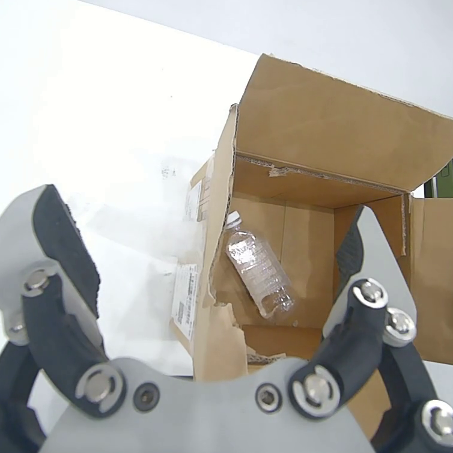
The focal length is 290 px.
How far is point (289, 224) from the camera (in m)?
0.528
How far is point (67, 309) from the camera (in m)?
0.080
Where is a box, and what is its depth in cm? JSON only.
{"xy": [309, 146], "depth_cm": 34.7}
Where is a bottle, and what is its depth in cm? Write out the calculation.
Position in the image: (267, 283)
Endpoints: (239, 274), (274, 255)
Size in the image = sqrt((274 - 239)^2 + (274 - 255)^2) = 40 px
Actual size: about 6.6 cm
Distance = focal length * actual size / size in the image = 290 * 6.6 / 40 = 47.9 cm
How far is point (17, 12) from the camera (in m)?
0.455
